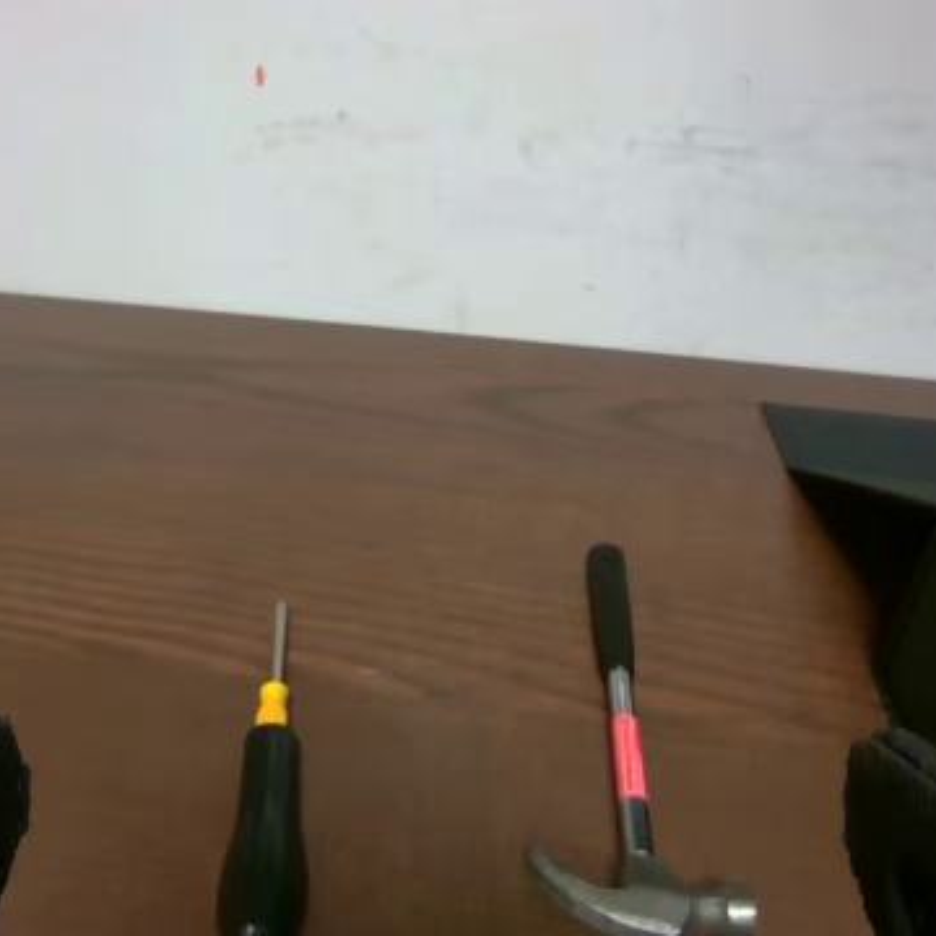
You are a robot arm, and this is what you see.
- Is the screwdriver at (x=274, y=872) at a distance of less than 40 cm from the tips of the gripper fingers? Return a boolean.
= true
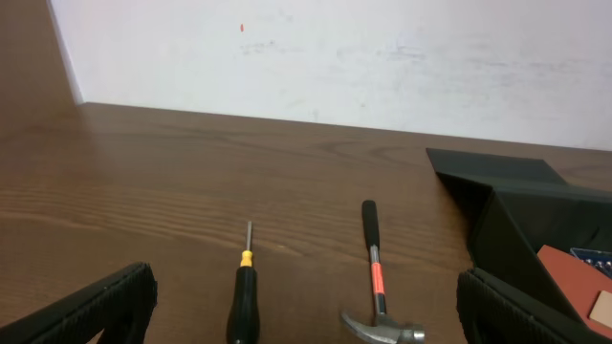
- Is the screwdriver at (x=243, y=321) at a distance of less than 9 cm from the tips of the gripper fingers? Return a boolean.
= false
